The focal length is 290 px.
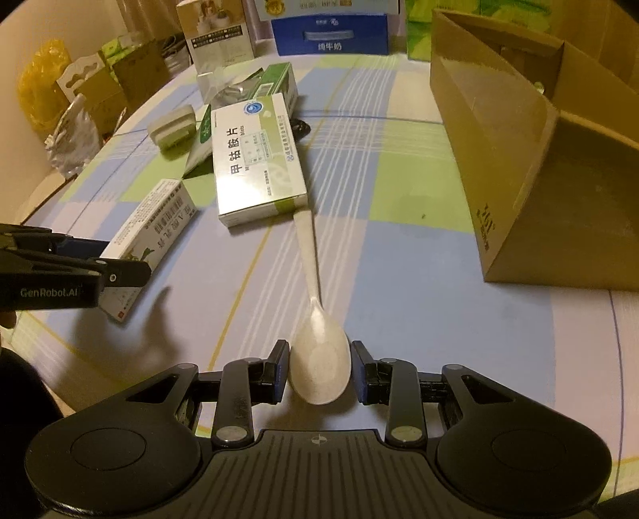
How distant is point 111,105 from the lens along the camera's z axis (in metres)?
0.85

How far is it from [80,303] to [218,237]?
131 millimetres

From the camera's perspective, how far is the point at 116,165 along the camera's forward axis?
1.148 ft

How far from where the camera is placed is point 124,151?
37.0 centimetres

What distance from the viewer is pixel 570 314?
15.9 centimetres

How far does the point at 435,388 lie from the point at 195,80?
66.7 centimetres

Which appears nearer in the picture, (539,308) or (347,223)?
(539,308)

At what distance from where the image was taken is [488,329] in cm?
16.7

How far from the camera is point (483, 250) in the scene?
185mm

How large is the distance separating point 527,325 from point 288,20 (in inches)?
24.06

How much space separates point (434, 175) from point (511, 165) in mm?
123

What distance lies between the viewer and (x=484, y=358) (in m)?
0.16

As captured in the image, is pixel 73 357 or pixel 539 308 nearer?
pixel 539 308

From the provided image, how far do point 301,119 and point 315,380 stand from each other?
0.998 feet

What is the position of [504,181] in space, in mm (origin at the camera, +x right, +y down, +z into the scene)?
(108, -55, 143)

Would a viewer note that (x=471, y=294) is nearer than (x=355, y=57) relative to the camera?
Yes

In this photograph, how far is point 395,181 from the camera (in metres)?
0.25

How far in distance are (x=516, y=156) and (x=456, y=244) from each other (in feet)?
0.30

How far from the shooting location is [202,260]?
22.4cm

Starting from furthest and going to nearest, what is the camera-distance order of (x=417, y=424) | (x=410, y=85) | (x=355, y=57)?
1. (x=355, y=57)
2. (x=410, y=85)
3. (x=417, y=424)

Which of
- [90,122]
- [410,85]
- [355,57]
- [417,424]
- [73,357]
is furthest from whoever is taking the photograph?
[90,122]

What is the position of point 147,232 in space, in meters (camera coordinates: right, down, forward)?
(-0.135, -0.035, 0.208)

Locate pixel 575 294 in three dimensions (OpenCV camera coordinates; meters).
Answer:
(0.196, 0.013, 0.165)
